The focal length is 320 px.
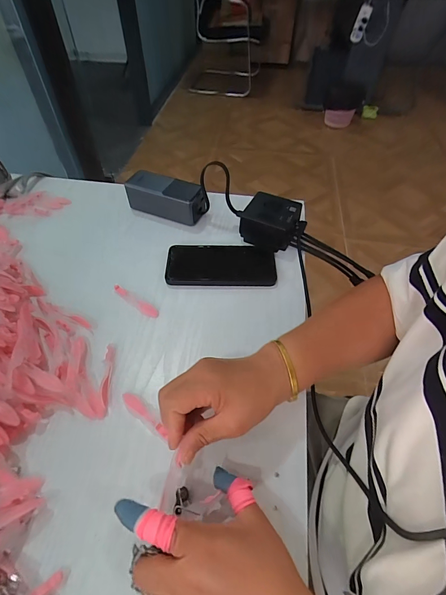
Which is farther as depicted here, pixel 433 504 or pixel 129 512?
pixel 129 512

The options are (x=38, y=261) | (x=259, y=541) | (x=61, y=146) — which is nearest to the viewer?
(x=259, y=541)

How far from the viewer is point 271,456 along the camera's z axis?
1.038ft

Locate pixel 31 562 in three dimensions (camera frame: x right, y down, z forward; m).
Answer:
(-0.160, 0.221, 0.266)

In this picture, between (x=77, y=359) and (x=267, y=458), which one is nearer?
(x=267, y=458)

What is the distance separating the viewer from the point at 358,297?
35.8 centimetres

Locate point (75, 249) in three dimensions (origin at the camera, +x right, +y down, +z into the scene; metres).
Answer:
(-0.264, -0.086, 0.571)

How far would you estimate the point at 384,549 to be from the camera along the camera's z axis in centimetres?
23.7

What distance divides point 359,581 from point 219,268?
35.4 centimetres

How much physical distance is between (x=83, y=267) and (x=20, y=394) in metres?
0.29

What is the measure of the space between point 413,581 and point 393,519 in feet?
0.15

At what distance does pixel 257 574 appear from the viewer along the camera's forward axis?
215 mm

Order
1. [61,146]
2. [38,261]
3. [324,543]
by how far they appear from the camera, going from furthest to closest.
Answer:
[61,146]
[38,261]
[324,543]

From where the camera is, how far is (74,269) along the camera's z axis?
22.59 inches

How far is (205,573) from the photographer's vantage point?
21.6 centimetres

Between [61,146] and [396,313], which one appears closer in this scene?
[396,313]

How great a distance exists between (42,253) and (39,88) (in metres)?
1.02

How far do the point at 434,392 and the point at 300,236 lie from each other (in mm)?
324

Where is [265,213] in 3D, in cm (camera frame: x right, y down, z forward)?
(6.6, -13.0, 49.2)

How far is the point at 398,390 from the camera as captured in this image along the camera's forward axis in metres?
0.27

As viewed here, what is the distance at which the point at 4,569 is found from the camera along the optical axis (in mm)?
256

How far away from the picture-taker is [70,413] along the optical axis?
0.34 metres

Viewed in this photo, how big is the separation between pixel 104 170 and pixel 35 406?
1.85 metres
